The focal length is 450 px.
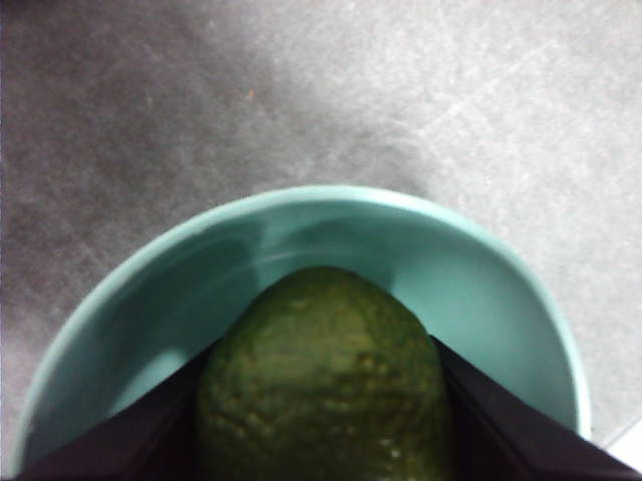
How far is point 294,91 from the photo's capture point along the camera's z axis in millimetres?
139

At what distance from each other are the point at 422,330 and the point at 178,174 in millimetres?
84

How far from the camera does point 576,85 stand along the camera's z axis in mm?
157

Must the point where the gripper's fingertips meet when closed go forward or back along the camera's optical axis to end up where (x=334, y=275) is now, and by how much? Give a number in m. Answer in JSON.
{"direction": "back", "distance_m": 0.025}

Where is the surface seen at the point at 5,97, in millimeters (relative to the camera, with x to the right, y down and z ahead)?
(-88, -39, 124)

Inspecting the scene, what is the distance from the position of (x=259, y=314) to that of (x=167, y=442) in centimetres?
2.8

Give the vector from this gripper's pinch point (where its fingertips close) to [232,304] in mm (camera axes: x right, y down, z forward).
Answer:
(-29, -11, 11)

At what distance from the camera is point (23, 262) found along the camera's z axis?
0.13 meters

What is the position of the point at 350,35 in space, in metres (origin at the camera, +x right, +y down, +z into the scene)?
(0.007, -0.063, 0.140)

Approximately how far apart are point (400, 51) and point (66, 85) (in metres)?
0.10

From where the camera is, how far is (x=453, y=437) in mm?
94

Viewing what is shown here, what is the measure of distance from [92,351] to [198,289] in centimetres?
3.6

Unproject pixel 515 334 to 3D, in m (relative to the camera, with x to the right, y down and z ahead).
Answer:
(0.044, 0.022, 0.109)

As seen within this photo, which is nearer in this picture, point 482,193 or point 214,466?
point 214,466

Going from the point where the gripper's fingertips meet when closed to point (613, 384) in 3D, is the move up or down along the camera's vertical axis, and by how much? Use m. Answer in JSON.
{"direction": "down", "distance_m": 0.026}

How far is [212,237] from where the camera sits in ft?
0.34

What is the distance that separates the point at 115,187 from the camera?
0.13 metres

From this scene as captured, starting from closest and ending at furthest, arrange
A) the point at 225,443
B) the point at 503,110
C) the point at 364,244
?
the point at 225,443, the point at 364,244, the point at 503,110

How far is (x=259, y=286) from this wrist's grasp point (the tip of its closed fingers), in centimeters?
2.8

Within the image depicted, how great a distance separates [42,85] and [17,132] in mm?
15

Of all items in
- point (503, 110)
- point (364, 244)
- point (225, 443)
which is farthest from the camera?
point (503, 110)

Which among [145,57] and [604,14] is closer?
[145,57]

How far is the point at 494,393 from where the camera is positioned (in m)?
0.09

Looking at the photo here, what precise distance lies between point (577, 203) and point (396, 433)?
12.5 cm

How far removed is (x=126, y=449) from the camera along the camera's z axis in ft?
0.24

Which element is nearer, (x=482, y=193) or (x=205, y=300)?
(x=205, y=300)

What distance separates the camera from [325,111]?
14.1 cm
